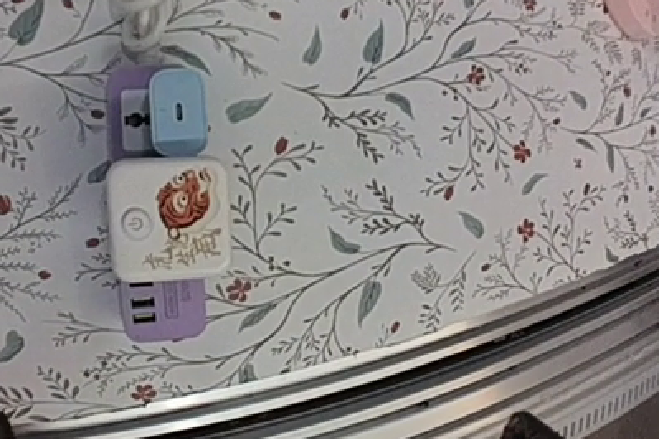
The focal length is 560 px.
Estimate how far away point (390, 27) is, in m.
0.379
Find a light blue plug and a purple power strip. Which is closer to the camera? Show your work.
Light blue plug: at (179, 119), depth ≈ 26.9 cm
Purple power strip: at (159, 312), depth ≈ 31.3 cm
Compare the depths: 26.9 < 31.3
Closer to the camera: light blue plug
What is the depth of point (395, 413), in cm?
39.8
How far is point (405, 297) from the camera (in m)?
0.389
